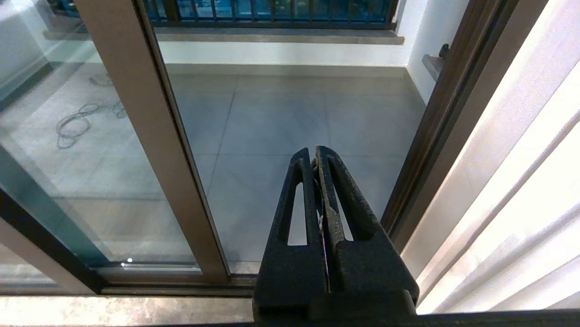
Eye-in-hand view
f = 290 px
Question: Find the depth of pixel x=408, y=252.
Answer: About 0.809 metres.

Question: Tell me how far into the scene pixel x=439, y=308 sits, measured from the camera.
Answer: About 0.716 metres.

Question: Quick one: depth of pixel x=416, y=266?
Answer: About 0.761 metres.

Question: Now find how far pixel x=408, y=252 is from pixel x=416, y=266.
Answer: About 0.053 metres.

